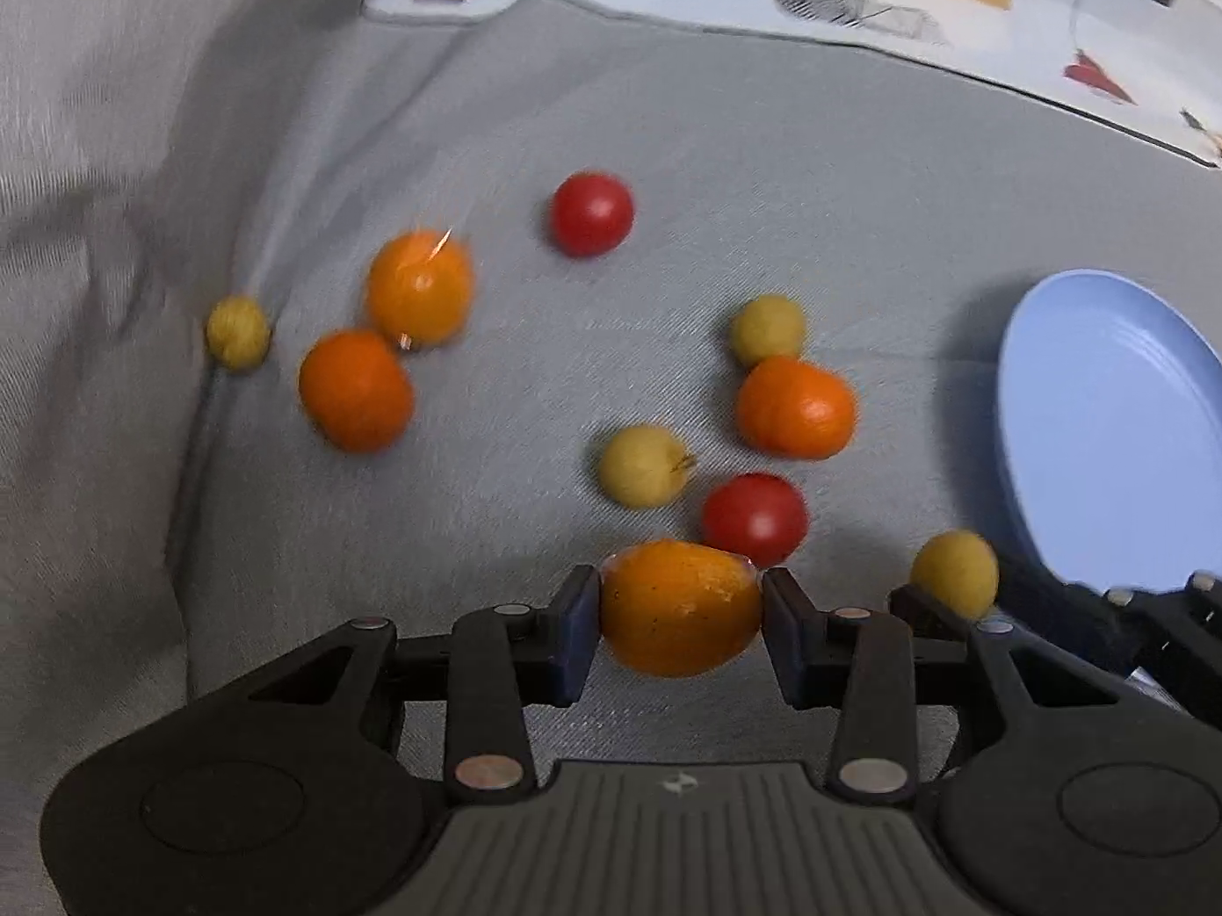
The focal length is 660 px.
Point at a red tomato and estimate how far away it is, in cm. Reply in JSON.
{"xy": [754, 515], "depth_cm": 19.3}
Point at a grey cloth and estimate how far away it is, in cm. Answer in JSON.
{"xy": [834, 189], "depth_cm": 28.6}
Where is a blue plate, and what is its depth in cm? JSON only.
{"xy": [1142, 444], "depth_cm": 26.2}
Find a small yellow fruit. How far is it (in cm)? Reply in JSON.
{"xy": [238, 332], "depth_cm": 19.3}
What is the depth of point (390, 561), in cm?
18.8
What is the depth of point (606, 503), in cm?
20.9
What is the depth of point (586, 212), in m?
0.228
